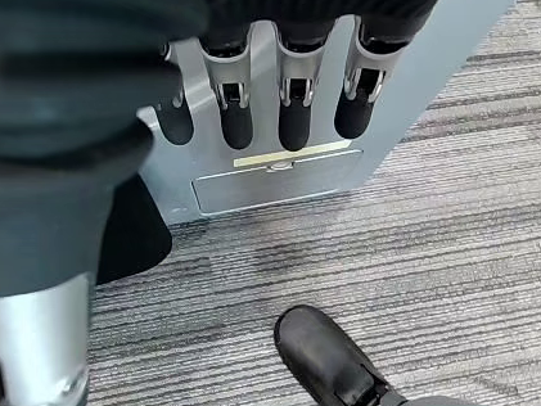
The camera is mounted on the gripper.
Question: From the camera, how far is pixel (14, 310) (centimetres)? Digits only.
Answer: 6.3

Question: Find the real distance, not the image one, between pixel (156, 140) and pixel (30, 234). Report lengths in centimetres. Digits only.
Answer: 17.7

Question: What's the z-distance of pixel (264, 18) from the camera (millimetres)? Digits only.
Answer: 82

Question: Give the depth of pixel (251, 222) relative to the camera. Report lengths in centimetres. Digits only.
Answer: 41.9

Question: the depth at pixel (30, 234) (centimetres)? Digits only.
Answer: 5.8

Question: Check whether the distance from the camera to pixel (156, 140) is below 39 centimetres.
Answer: Yes.

